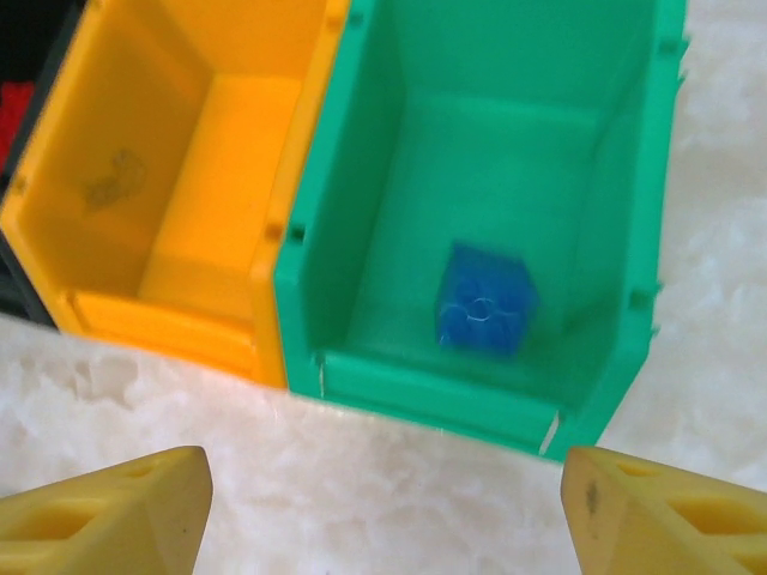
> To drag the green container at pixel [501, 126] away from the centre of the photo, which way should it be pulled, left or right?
Right.
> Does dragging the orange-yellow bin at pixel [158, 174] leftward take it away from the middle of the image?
Yes.
